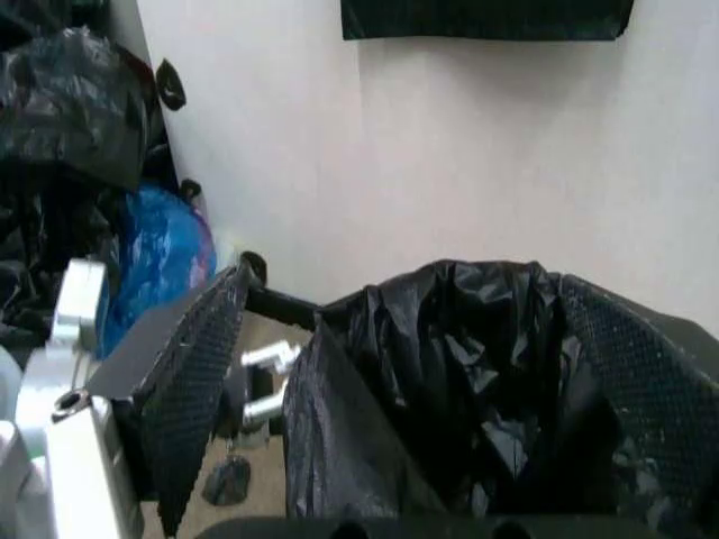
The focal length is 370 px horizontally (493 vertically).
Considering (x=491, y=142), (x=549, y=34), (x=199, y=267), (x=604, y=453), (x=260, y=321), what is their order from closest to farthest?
1. (x=604, y=453)
2. (x=549, y=34)
3. (x=491, y=142)
4. (x=199, y=267)
5. (x=260, y=321)

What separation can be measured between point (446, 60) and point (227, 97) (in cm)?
36.9

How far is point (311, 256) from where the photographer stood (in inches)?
26.15

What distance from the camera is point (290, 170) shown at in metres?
0.61

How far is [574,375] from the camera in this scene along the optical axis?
0.28m

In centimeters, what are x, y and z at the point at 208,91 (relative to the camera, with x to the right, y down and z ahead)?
(-25.3, -23.4, 62.7)

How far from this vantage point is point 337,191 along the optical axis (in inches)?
23.11

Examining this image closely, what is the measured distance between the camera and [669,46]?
1.144ft

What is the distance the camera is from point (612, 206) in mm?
420

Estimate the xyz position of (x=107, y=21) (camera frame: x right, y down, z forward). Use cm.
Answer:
(-59.6, -45.2, 87.0)

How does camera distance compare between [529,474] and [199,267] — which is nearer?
[529,474]

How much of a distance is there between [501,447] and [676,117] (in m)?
0.31

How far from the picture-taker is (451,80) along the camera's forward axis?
1.472 ft

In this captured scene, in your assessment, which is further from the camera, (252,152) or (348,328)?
(252,152)

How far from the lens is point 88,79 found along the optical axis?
0.58 m

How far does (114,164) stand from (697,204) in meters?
0.77

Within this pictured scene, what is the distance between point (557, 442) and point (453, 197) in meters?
0.28

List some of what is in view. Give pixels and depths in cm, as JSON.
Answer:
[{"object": "crinkled bag", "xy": [472, 372], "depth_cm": 31.7}]
